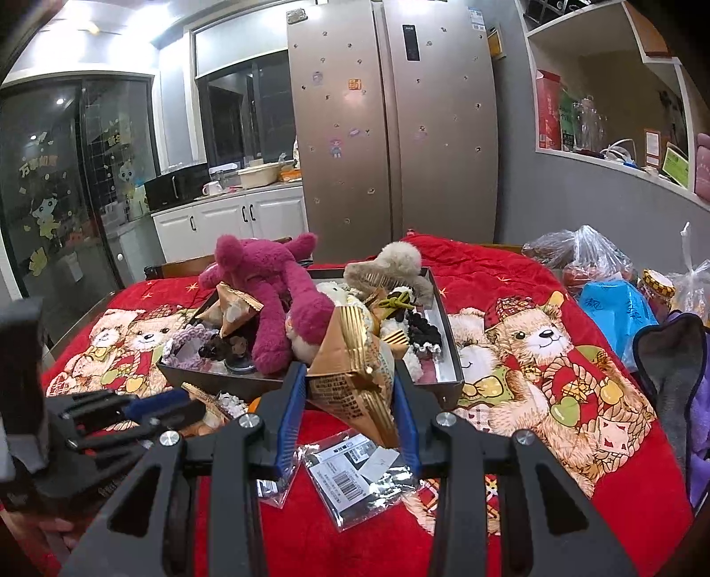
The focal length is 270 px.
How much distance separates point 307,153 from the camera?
3.488 ft

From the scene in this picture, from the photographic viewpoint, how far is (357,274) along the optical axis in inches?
12.59

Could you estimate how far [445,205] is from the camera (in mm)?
1121

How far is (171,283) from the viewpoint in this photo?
50.7 cm

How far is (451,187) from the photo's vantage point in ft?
3.524

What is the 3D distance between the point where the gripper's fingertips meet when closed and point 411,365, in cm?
11.5

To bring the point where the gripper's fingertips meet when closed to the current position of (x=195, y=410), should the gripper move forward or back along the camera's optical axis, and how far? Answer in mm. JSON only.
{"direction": "forward", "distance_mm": 33}

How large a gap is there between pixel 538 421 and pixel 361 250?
115.2 centimetres

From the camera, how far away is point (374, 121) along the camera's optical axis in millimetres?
966

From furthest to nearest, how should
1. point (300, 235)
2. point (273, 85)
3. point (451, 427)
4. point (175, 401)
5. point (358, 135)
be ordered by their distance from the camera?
point (273, 85) > point (358, 135) > point (300, 235) > point (175, 401) > point (451, 427)

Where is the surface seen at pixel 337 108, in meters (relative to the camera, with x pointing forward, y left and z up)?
(0.946, 0.044, 0.787)

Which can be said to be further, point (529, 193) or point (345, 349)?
point (529, 193)

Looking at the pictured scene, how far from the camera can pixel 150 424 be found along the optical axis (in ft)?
0.407

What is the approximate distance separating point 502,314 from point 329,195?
3.324 ft

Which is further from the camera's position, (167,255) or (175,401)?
(167,255)

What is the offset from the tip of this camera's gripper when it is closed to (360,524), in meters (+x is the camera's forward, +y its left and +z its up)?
(0.011, -0.007, -0.122)

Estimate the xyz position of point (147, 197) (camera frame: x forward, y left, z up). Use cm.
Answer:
(158.5, 154.4, 76.9)

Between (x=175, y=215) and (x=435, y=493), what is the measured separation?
2131mm

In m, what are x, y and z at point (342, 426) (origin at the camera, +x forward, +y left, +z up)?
(0.218, 0.005, -0.112)

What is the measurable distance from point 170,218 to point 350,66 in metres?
1.603

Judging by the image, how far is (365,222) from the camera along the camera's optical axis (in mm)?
1206

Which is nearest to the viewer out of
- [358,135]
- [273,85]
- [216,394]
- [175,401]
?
[175,401]

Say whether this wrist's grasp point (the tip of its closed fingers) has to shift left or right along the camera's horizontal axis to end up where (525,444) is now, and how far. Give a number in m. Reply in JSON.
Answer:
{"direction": "right", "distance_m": 0.053}

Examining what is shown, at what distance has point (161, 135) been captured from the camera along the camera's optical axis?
5.282 feet

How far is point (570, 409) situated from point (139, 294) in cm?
75.8

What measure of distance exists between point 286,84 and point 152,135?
123.3 centimetres
